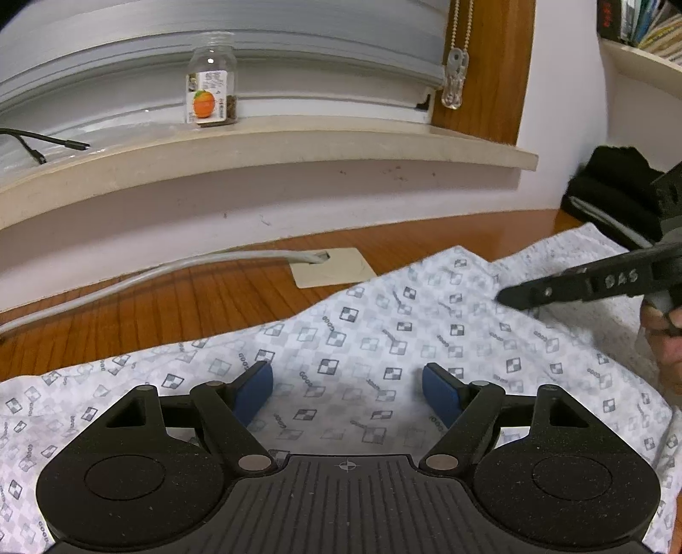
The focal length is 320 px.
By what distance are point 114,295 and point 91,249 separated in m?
0.047

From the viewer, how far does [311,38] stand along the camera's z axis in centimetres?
25.0

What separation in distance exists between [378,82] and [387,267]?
25.3 cm

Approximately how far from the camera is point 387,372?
0.499 ft

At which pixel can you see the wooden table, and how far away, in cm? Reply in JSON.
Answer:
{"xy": [171, 298], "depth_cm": 20.8}

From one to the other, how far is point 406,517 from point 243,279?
8.63 inches

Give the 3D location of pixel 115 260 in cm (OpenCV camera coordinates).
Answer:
(-19.5, -2.4, 21.4)

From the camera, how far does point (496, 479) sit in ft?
0.165

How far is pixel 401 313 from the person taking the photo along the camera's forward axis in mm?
185

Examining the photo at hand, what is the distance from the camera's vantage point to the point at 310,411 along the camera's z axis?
13.4 cm

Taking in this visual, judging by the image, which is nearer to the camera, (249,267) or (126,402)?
(126,402)

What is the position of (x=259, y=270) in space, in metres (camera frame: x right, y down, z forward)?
(-0.072, -0.015, 0.249)

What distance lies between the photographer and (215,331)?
19.0 cm

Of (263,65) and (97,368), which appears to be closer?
(97,368)

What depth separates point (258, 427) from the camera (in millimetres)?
124

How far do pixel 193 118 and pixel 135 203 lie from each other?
8.3 centimetres

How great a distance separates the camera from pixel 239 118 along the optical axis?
278mm

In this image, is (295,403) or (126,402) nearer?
(126,402)
